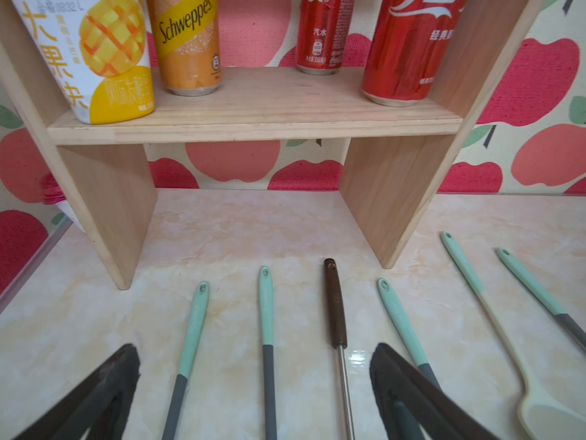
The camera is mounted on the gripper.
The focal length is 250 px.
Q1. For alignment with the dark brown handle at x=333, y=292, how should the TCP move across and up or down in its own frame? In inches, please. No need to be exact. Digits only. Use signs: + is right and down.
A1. (4, 6)

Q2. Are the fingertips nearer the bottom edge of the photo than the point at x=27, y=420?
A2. No

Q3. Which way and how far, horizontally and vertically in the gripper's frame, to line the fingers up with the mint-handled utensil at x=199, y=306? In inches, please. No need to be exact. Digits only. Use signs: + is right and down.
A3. (-3, 6)

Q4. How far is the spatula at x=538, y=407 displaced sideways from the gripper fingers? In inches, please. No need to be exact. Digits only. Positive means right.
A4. 11

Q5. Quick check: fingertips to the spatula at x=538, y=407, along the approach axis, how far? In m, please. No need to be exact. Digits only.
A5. 0.08

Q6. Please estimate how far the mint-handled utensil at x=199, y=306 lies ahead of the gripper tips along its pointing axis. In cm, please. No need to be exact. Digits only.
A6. 17

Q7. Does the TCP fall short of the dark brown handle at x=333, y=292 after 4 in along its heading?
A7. Yes

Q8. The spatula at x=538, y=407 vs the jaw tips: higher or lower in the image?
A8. Lower

